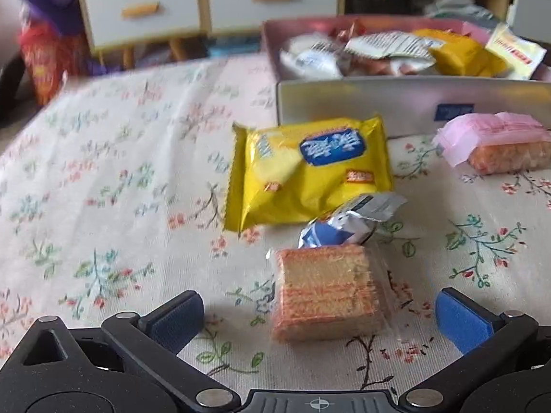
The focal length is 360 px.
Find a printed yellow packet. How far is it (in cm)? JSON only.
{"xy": [309, 168], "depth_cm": 17.3}
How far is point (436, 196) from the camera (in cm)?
20.2
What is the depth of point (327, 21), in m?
0.356
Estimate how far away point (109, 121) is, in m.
0.281
